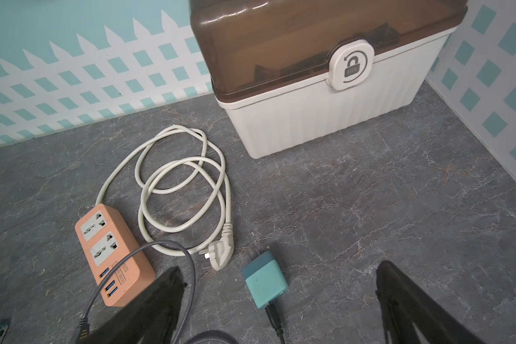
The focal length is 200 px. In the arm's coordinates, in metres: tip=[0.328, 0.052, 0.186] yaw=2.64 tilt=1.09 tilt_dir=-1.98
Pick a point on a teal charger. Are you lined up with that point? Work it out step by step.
Teal charger: pixel (262, 273)
Where the gripper would land, going straight down: (302, 305)
Gap right in the picture ≈ -0.044 m
Gap up in the picture ≈ 0.030 m
Picture right, in the arm's axes = (cos(yaw), sin(yaw)) = (cos(2.64), sin(2.64)) = (-0.877, 0.481)
Picture up, in the arm's axes = (-sin(yaw), cos(yaw)) = (-0.481, -0.877)
Move = gap right · picture right + gap up · picture up = -0.044 · (-0.877, 0.481) + 0.030 · (-0.481, -0.877) = (0.024, -0.047) m
Target = tip + move = (0.328, 0.052) + (0.024, -0.047) = (0.352, 0.005) m
Distance to move = √(0.024² + (-0.047)²) = 0.053 m
Lined up (within 0.02 m)? 0.053 ≥ 0.02, so no
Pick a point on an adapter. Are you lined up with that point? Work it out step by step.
Adapter: pixel (104, 233)
Where the gripper would land, going straight down: (302, 305)
Gap right in the picture ≈ -0.291 m
Gap up in the picture ≈ 0.084 m
Picture right, in the arm's axes = (cos(yaw), sin(yaw)) = (cos(2.64), sin(2.64)) = (-0.877, 0.481)
Picture up, in the arm's axes = (-sin(yaw), cos(yaw)) = (-0.481, -0.877)
Move = gap right · picture right + gap up · picture up = -0.291 · (-0.877, 0.481) + 0.084 · (-0.481, -0.877) = (0.215, -0.214) m
Target = tip + move = (0.328, 0.052) + (0.215, -0.214) = (0.543, -0.162) m
Distance to move = √(0.215² + (-0.214)²) = 0.303 m
Lined up (within 0.02 m)? 0.303 ≥ 0.02, so no
